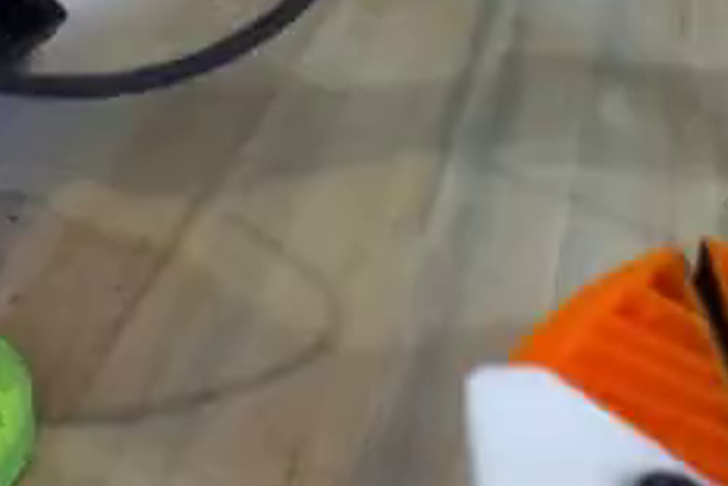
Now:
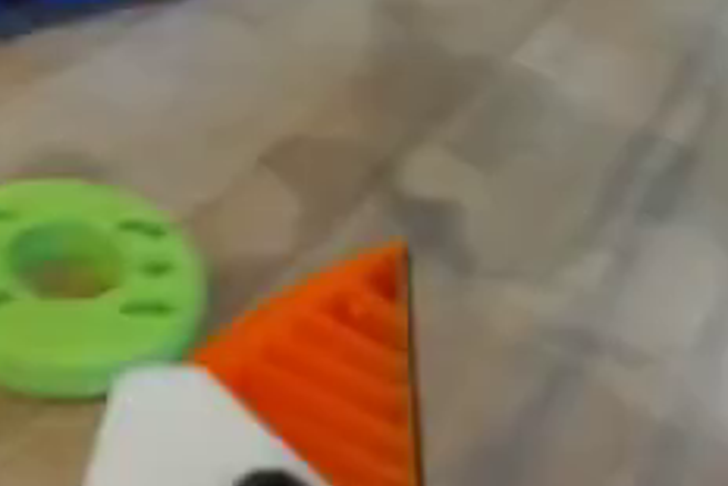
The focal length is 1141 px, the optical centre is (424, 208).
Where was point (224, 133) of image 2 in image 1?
[22, 216]
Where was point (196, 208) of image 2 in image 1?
[5, 305]
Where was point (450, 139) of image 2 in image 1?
[262, 150]
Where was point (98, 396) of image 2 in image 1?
out of view
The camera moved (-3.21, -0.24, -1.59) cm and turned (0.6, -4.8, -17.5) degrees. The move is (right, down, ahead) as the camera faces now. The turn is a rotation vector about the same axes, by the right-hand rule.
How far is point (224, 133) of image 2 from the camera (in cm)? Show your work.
Same point in image 1: (22, 216)
Lens distortion: small
With the camera's turn undone = (22, 216) rotated by (-0.6, 4.8, 17.5) degrees = (139, 123)
Parallax in x = 139 - 224 = -85 px
Pixels from centre = 139 - 424 = -285 px
Depth = (focal length * move right - pixels from centre * move ahead) / parallax = (1141 * (-3.21) - (-285) * (-1.59)) / (-85) = (-3662.61 - 453.15) / (-85) = -4115.76 / (-85) = 48.4 cm
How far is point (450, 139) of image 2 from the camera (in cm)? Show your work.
Same point in image 1: (262, 150)
Lens distortion: small
With the camera's turn undone = (262, 150) rotated by (-0.6, 4.8, 17.5) degrees = (380, 131)
Parallax in x = 380 - 450 = -70 px
Pixels from centre = 380 - 424 = -44 px
Depth = (focal length * move right - pixels from centre * move ahead) / parallax = (1141 * (-3.21) - (-44) * (-1.59)) / (-70) = (-3662.61 - 69.96) / (-70) = -3732.57 / (-70) = 53.3 cm
